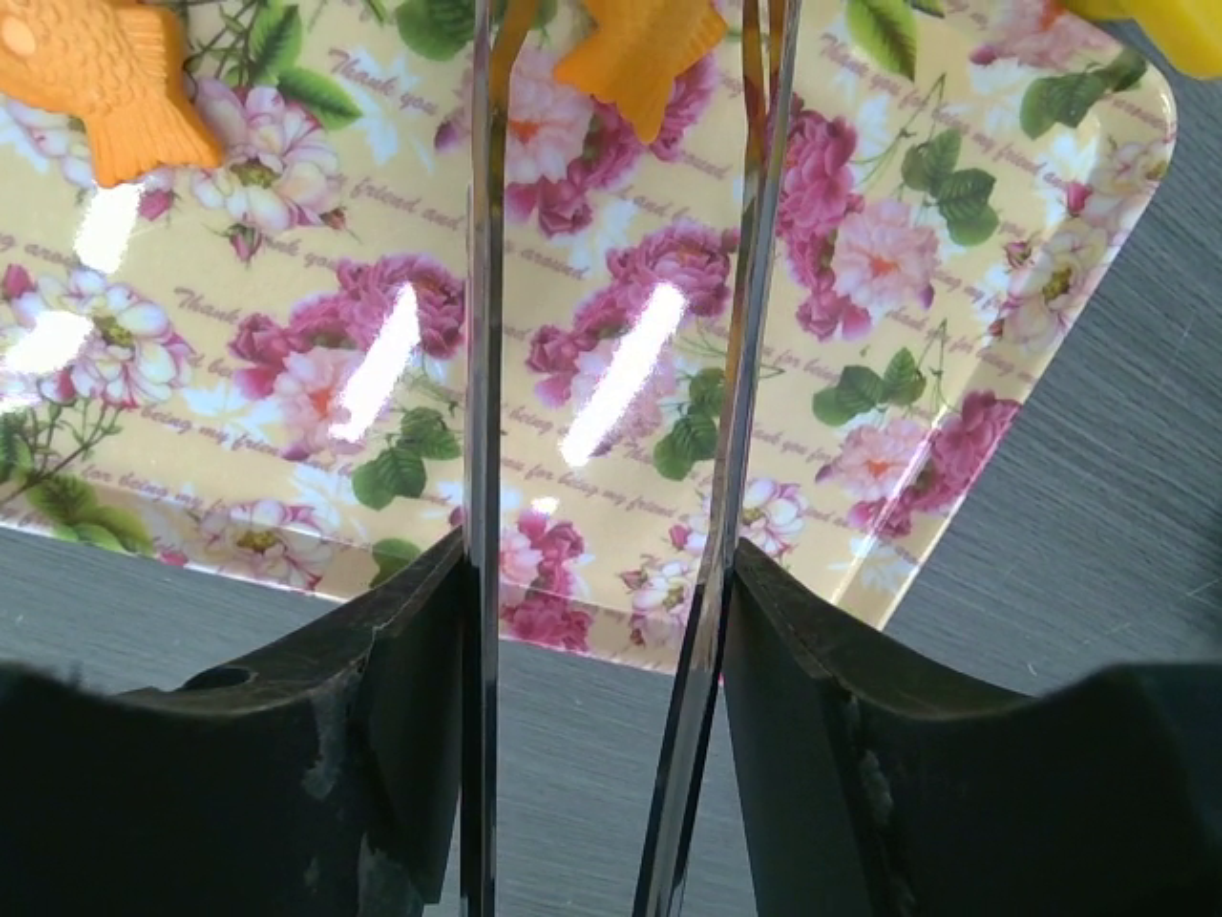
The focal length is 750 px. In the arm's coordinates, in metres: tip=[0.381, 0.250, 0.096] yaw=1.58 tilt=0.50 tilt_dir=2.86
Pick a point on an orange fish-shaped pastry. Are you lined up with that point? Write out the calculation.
Orange fish-shaped pastry: pixel (100, 62)
Spot straight below the gripper: (566, 423)
Offset right in the picture ≈ -0.096 m
Offset up in the picture ≈ 0.090 m
Picture right, in the arm's axes = (cos(yaw), sin(yaw)) = (cos(1.58), sin(1.58)) = (-0.009, 1.000)
Picture up, in the arm's axes = (-sin(yaw), cos(yaw)) = (-1.000, -0.009)
Move = offset right * picture right + offset up * picture up = -0.096 * (-0.009, 1.000) + 0.090 * (-1.000, -0.009) = (-0.089, -0.097) m
Target = tip + move = (0.381, 0.250) + (-0.089, -0.097) = (0.292, 0.153) m
Distance to move = sqrt((-0.089)^2 + (-0.097)^2) = 0.132 m
Lined up (within 0.02 m)? 0.132 >= 0.02, so no
